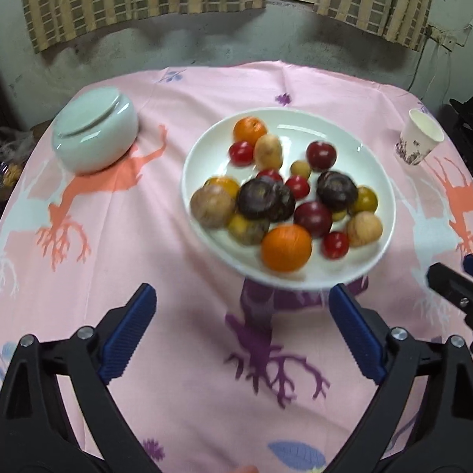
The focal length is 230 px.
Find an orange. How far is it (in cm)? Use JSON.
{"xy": [286, 247], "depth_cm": 19.9}
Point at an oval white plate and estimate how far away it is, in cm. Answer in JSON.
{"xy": [374, 162], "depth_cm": 27.6}
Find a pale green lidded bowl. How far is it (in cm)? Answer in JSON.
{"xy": [95, 131], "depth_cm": 23.8}
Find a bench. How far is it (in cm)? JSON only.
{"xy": [173, 267], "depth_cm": 22.4}
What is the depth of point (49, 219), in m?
0.241
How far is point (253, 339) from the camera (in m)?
0.194
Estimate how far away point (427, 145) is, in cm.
25.7
